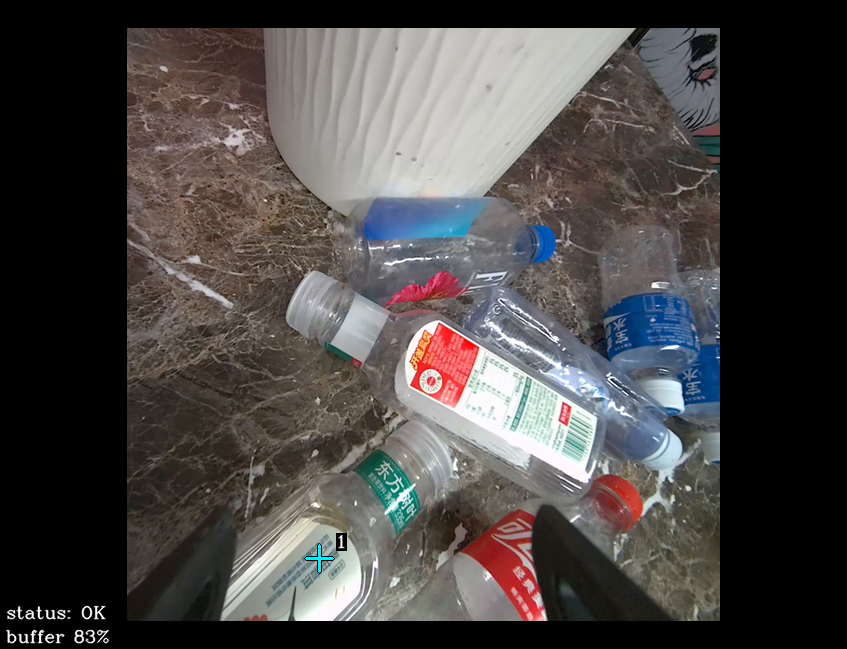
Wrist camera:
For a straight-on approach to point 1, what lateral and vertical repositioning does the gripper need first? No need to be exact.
Left: 0.03 m / down: 0.07 m.
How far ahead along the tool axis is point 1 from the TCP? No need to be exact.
0.03 m.
